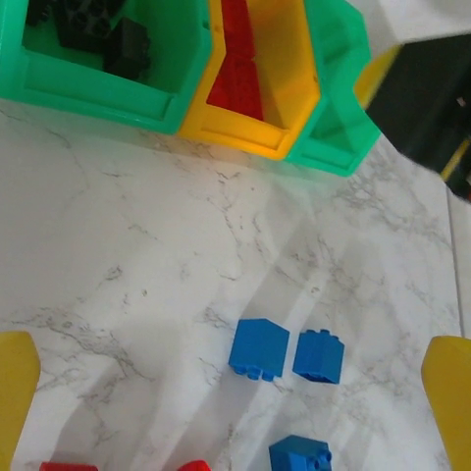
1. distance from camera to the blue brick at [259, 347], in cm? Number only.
29.5
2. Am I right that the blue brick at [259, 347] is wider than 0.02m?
Yes.
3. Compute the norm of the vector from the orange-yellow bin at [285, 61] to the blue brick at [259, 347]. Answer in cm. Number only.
25.7
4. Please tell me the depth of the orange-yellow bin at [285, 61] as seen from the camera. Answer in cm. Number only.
35.6
